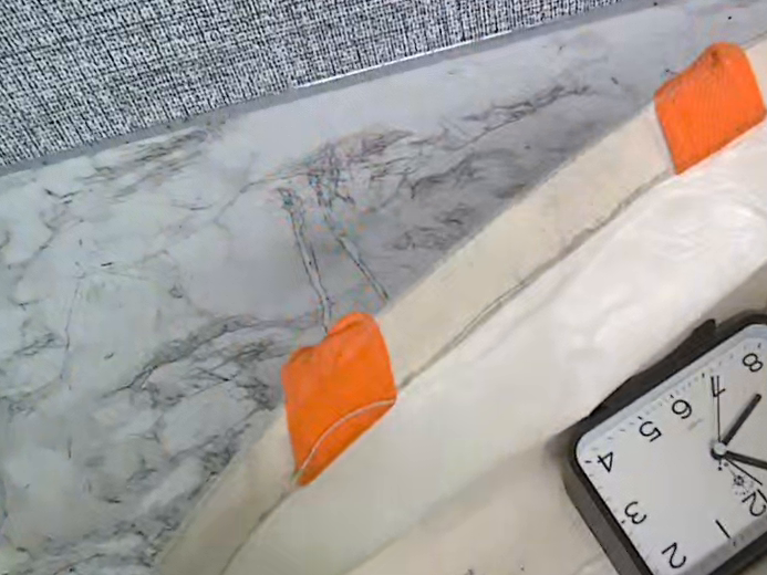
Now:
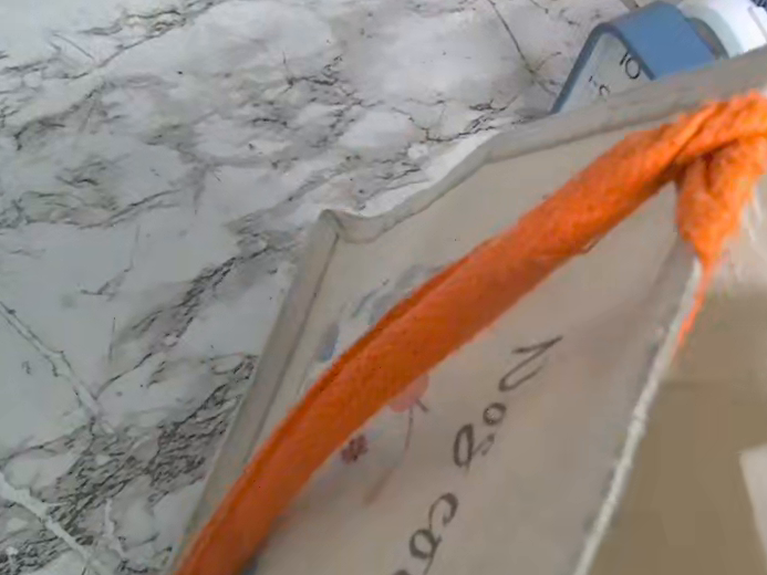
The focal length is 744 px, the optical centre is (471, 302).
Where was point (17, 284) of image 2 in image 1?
[401, 288]
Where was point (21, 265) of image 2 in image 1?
[404, 275]
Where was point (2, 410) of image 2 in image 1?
hidden
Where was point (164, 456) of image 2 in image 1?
hidden
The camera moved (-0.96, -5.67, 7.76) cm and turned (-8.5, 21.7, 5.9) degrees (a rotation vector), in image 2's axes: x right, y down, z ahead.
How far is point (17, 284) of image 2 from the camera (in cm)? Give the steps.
In image 1: (401, 288)
Lens distortion: small
With the camera's turn undone = (401, 288) rotated by (8.5, -21.7, -5.9) degrees = (80, 191)
Parallax in y = 191 - 284 = -93 px
Pixels from centre = 191 - 302 = -111 px
Depth = (focal length · move down - pixels from centre · move ahead) / parallax = (744 · (-5.67) - (-111) · 7.76) / (-93) = (-4218.48 - (-861.36)) / (-93) = -3357.12 / (-93) = 36.1 cm
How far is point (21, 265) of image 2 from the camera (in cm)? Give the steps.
In image 1: (404, 275)
Lens distortion: small
With the camera's turn undone = (404, 275) rotated by (8.5, -21.7, -5.9) degrees = (81, 176)
Parallax in y = 176 - 265 = -89 px
Pixels from centre = 176 - 302 = -126 px
Depth = (focal length · move down - pixels from centre · move ahead) / parallax = (744 · (-5.67) - (-126) · 7.76) / (-89) = (-4218.48 - (-977.76)) / (-89) = -3240.72 / (-89) = 36.4 cm
